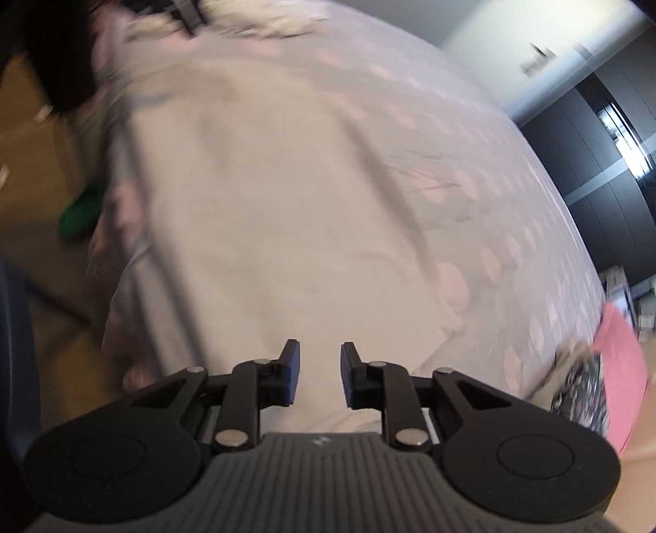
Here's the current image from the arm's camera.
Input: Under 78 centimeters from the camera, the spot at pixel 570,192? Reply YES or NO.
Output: NO
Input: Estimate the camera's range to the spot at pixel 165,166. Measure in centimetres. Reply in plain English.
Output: In this image, the depth of the spot at pixel 165,166 is roughly 27.3 centimeters.
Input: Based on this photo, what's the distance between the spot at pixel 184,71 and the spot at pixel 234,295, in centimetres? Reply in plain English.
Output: The 3D distance between the spot at pixel 184,71 and the spot at pixel 234,295 comes to 34.2 centimeters.
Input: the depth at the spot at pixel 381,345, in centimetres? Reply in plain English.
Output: From where the picture was taken, the spot at pixel 381,345 is about 33.3 centimeters away.
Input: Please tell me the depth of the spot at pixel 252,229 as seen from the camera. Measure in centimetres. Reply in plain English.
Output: In camera coordinates, the spot at pixel 252,229 has a depth of 30.9 centimeters.
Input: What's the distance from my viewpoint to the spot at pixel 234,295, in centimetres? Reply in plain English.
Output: The spot at pixel 234,295 is at a depth of 27.2 centimeters.
